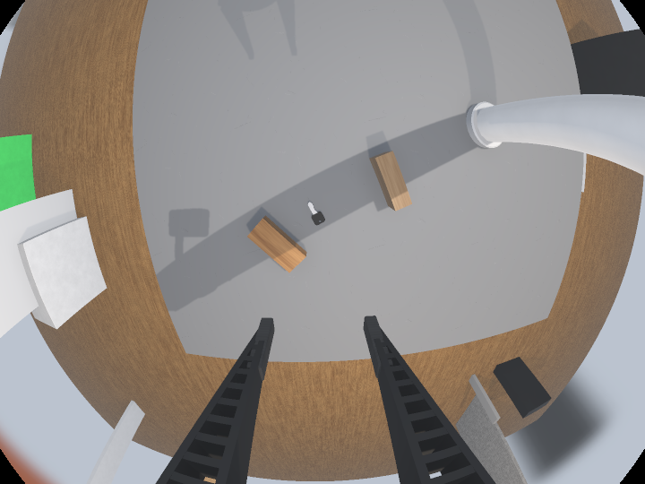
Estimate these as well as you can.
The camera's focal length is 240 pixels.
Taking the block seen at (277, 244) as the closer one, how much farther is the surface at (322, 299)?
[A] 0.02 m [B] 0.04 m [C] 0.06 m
C
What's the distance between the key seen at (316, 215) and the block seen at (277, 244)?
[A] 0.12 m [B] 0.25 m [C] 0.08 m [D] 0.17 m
C
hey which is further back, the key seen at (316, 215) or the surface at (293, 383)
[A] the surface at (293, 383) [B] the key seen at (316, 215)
A
